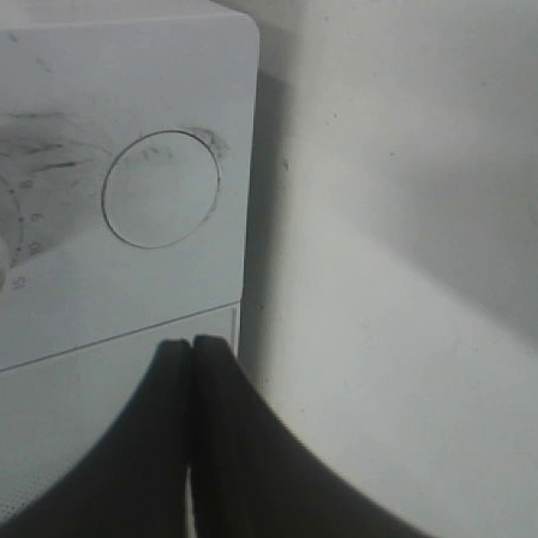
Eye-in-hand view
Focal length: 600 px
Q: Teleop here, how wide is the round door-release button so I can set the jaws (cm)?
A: 3.5 cm
